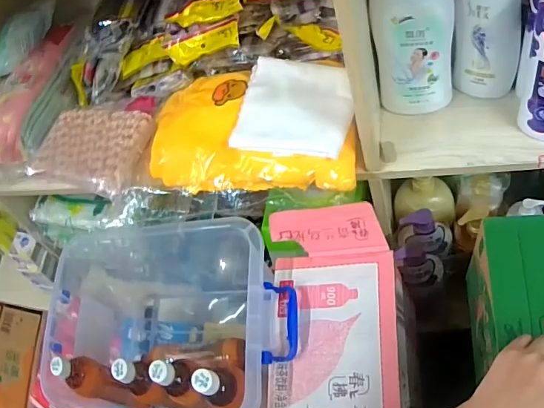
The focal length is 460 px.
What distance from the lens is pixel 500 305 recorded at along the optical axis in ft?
1.464

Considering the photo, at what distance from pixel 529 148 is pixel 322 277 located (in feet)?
1.086

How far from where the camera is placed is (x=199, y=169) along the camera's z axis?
0.613 meters

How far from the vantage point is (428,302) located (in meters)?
0.757

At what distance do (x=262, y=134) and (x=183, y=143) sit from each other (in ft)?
0.399

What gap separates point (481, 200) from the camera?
2.277 ft

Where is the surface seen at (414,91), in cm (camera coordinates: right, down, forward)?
(19.1, -15.4, 58.8)

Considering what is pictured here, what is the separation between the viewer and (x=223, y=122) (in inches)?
24.75

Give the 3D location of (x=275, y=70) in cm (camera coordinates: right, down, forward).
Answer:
(0.0, -18.4, 62.5)

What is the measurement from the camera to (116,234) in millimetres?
855

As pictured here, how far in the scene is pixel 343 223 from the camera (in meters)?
0.568

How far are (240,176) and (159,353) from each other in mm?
348

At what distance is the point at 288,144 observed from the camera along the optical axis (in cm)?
58.3

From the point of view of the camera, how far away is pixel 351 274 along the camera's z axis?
57.5 centimetres

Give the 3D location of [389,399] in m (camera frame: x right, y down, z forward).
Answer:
(0.119, 0.227, 0.480)
